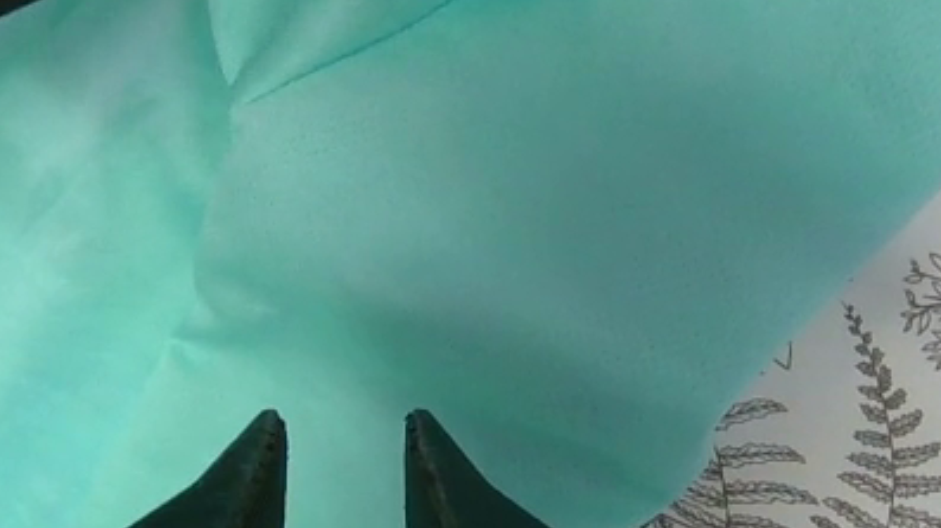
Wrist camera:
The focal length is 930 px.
- For this image, determine the depth of the cloth located at x=574, y=65. I need it in centimeters. Round it. Number only.
= 17
- Lateral offset, tool tip to the cloth located at x=574, y=65 (centimeters)? Round it. Number only. Positive means left.
= -4
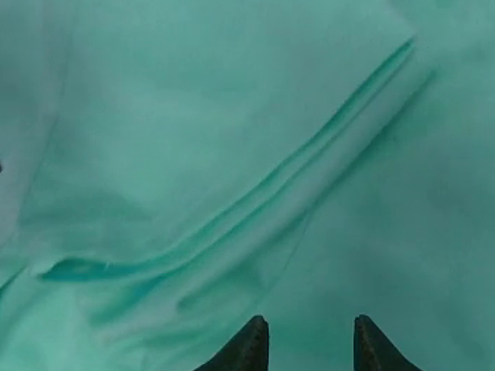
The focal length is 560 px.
- For this image, determine the depth of the cloth located at x=139, y=289. I need it in centimeters. Round it. Number only.
= 20
- Lateral offset, tool tip to the cloth located at x=139, y=289 (centimeters)? Round it. Number only. Count left as positive.
= 6
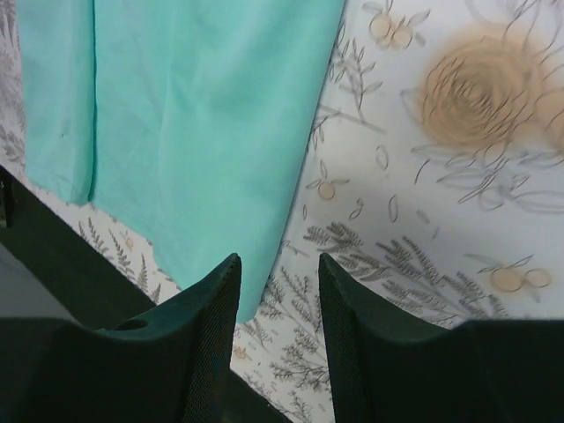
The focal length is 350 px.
- For this image, determine the depth of the cloth located at x=171, y=107. I need it in centimeters. Round it. Number only.
= 21
- Lateral offset, tool tip to the cloth located at x=171, y=107 (centimeters)? Round it. Number only. Positive means left.
= 7
